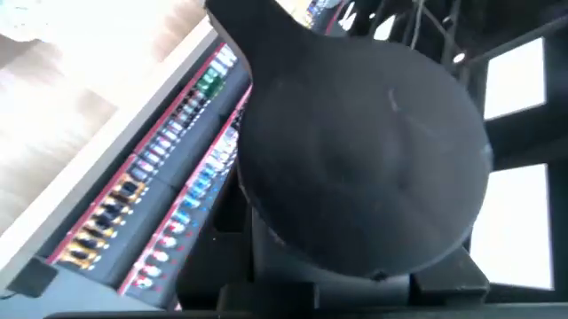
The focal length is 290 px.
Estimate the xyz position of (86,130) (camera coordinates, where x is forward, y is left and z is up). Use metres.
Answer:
(0.591, 0.406, 0.052)

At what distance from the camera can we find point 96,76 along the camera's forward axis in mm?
634

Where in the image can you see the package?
[190, 202]

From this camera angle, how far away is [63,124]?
1.892 feet

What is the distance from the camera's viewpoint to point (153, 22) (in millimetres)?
745

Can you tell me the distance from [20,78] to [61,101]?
0.08 m

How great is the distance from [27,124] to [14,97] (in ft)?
0.18

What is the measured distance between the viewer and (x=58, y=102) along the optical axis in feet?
1.91

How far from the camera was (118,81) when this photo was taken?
655mm

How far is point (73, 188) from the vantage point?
0.43 metres

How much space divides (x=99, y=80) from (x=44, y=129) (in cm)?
15.3

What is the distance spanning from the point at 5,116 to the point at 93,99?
0.15 m

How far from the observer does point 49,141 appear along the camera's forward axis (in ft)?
1.82

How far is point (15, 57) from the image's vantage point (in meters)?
0.56

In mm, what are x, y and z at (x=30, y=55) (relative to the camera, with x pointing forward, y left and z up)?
(578, 511, 204)
